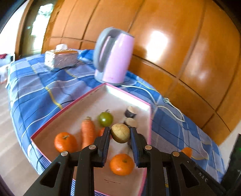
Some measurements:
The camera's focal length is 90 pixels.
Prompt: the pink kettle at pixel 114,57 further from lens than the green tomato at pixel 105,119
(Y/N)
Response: Y

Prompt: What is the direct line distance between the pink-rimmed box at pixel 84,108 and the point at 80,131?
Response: 0.074 m

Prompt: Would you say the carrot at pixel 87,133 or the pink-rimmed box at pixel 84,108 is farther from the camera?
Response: The pink-rimmed box

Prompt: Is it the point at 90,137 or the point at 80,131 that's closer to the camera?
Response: The point at 90,137

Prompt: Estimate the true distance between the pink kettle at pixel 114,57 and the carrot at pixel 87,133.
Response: 0.301 m

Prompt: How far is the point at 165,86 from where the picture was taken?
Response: 0.507 m

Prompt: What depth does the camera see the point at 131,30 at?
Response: 0.440 m

